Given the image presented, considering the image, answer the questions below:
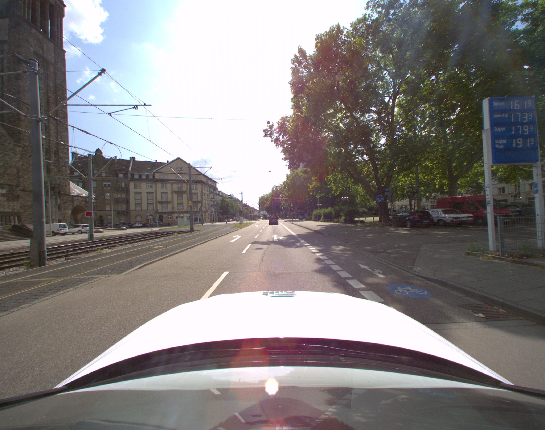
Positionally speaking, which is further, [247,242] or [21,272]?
[247,242]

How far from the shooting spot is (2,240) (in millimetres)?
22674

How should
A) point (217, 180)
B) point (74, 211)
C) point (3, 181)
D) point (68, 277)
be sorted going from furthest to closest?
point (74, 211)
point (3, 181)
point (217, 180)
point (68, 277)

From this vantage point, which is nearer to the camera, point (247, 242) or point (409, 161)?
point (247, 242)

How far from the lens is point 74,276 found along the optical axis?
550 cm

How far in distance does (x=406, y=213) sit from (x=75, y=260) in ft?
68.2

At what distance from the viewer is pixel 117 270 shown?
19.3 ft

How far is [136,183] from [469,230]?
8116 centimetres

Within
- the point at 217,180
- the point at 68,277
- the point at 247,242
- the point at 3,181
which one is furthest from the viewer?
the point at 3,181

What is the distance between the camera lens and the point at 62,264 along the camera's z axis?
7.33m

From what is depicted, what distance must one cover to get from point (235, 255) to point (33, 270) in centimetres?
643

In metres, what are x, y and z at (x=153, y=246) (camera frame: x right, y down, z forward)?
(-6.69, 1.78, 11.13)

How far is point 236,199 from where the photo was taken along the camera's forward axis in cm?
4826

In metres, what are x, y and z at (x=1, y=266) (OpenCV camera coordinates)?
(-11.72, 2.21, 8.71)

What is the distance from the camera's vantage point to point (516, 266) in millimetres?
4442

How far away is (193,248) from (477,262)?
33.4 feet

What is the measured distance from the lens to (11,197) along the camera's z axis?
2554 cm

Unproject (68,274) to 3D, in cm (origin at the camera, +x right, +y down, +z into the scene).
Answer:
(-584, 168, 572)

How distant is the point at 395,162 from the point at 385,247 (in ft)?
44.8

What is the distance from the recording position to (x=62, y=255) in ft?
36.2

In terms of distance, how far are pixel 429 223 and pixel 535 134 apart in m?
11.1

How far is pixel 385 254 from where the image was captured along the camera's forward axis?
731cm

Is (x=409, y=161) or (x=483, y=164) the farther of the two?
(x=409, y=161)
